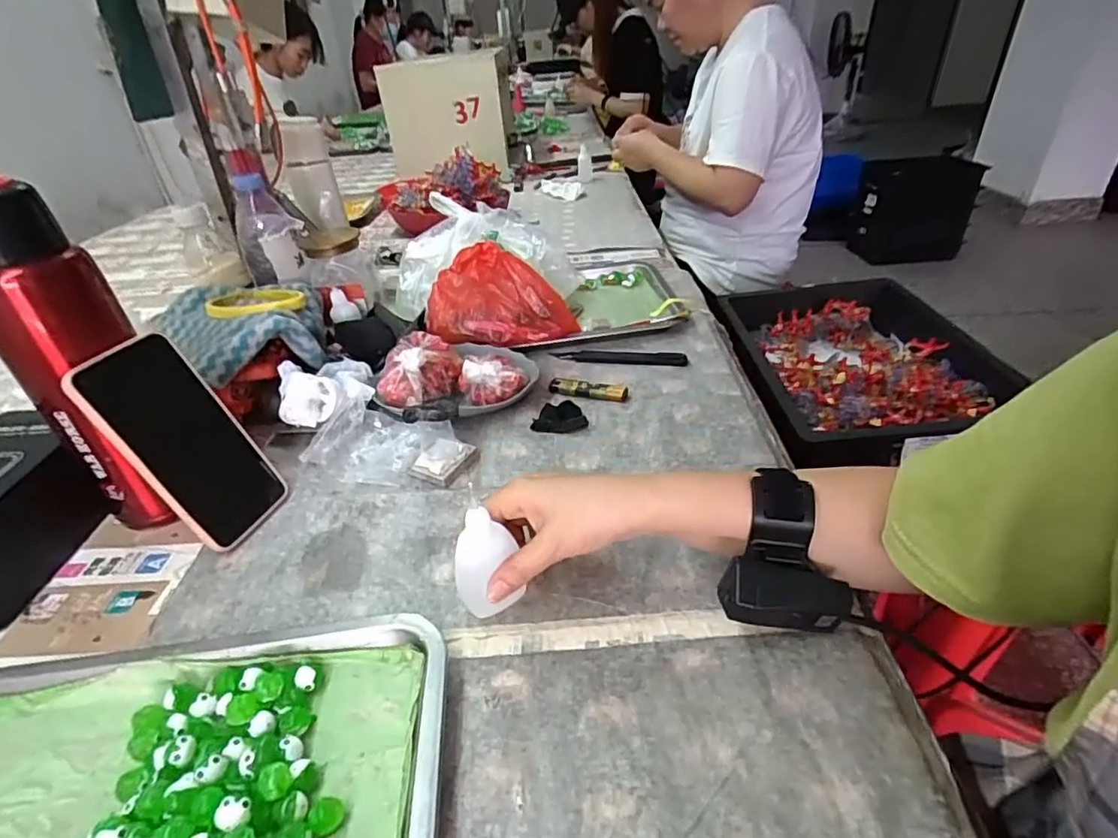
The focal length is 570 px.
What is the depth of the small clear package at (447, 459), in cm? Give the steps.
Edge pixels: (408, 472), (478, 452)
Real span ≈ 6.4 cm
Apparent span = sqrt((478 - 408)^2 + (472 - 452)^2) = 73 px
Distance from the camera = focal length * real span / apparent span = 570 * 6.4 / 73 = 50.0 cm
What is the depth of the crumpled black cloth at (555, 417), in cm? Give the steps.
Edge pixels: (530, 425), (588, 424)
Real span ≈ 5.5 cm
Apparent span = sqrt((588 - 530)^2 + (425 - 424)^2) = 58 px
Distance from the camera = focal length * real span / apparent span = 570 * 5.5 / 58 = 54.1 cm
